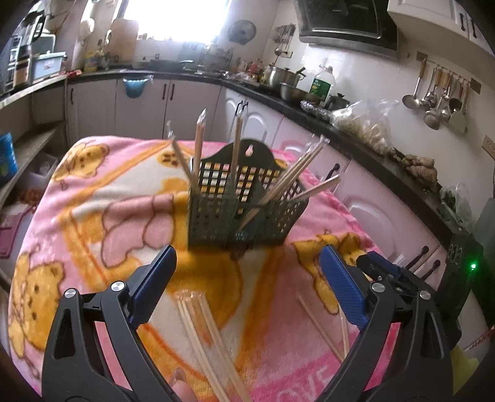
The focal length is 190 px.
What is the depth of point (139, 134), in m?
1.289
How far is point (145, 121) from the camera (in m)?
1.244
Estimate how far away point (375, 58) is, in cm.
75.2
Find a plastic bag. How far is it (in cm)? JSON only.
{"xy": [363, 119], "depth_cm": 56.3}
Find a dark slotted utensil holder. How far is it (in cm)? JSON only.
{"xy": [217, 212], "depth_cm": 25.8}
